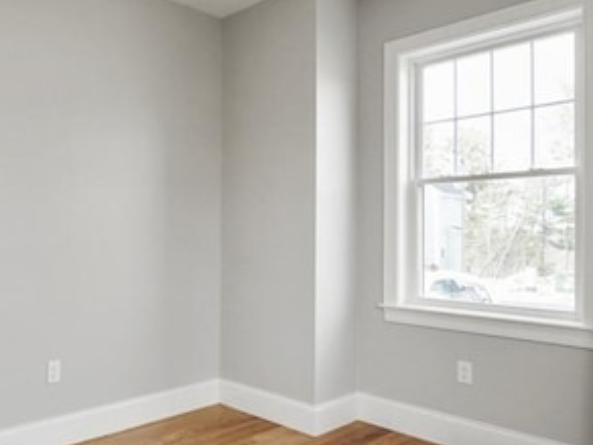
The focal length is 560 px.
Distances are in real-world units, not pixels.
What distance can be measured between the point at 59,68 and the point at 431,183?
2280 millimetres

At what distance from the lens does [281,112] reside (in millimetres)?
3613

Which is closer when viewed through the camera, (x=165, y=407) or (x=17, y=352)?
(x=17, y=352)

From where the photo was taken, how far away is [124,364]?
10.7 feet

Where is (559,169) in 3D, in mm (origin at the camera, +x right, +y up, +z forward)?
(1256, 260, 3113)

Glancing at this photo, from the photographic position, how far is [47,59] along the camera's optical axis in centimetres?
289

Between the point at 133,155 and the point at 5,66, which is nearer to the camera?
the point at 5,66

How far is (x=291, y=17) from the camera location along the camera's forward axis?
11.7 ft

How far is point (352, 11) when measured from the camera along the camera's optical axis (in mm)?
3745

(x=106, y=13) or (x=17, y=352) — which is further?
(x=106, y=13)

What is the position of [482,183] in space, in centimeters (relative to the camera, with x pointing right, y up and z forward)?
(99, 21, 342)

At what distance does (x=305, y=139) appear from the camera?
3472 mm

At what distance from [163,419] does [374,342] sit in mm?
1423

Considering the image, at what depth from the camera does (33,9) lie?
2.83 metres

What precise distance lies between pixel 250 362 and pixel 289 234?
0.91 m

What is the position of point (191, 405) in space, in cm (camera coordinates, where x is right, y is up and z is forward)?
(-72, -122, 366)

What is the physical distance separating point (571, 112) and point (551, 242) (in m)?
0.65

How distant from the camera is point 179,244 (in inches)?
143

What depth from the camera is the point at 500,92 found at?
3365mm

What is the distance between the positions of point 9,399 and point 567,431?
2784 mm

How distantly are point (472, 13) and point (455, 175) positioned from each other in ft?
2.93
